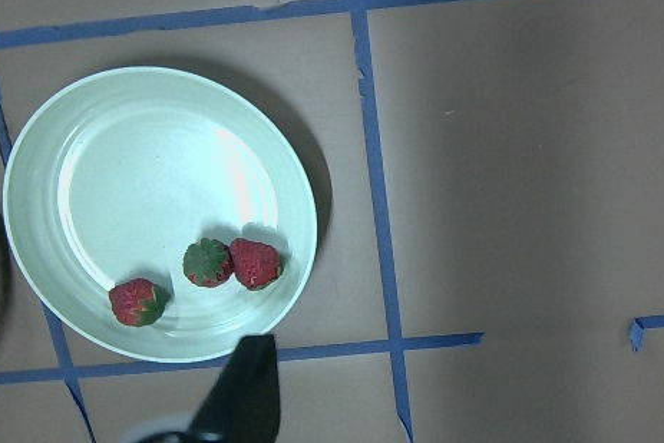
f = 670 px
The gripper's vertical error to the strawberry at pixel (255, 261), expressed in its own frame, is 62 millimeters down.
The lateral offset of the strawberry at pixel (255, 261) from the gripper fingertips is 127 millimeters left.
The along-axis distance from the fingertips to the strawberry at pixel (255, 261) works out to 256 millimeters.
